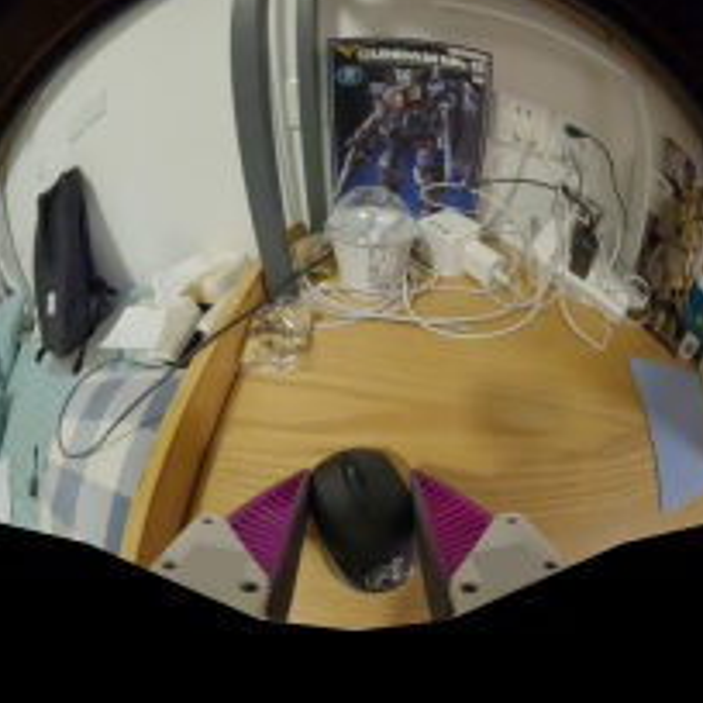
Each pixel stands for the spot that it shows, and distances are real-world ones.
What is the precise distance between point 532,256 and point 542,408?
0.575ft

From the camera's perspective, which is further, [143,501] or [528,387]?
[528,387]

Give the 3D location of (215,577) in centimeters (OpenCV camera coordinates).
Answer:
(-4.1, 6.7, 6.3)

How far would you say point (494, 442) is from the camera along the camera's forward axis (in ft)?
0.698

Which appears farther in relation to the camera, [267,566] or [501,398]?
[501,398]

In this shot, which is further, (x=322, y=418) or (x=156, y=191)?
(x=156, y=191)

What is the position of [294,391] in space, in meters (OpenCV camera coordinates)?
(-0.049, 0.034, 0.258)

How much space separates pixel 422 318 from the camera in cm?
29.1

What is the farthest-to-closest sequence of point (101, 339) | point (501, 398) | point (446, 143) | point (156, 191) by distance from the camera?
point (101, 339) → point (156, 191) → point (446, 143) → point (501, 398)

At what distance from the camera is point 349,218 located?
0.896 ft

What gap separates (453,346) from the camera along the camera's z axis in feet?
0.920

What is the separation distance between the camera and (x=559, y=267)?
12.66 inches

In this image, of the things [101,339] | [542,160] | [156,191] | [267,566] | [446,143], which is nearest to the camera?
[267,566]

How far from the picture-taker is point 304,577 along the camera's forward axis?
0.157 meters

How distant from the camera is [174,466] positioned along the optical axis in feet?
0.594

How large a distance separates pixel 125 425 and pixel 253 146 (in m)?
0.308

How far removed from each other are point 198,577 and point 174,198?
0.621 meters

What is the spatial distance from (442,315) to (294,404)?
178 mm

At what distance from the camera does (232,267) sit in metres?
0.469

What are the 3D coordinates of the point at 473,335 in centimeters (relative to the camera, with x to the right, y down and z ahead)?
(12.3, -1.6, 28.6)

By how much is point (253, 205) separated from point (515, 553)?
30.2 cm

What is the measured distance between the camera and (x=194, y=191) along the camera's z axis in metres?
0.446

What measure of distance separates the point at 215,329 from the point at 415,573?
0.257m
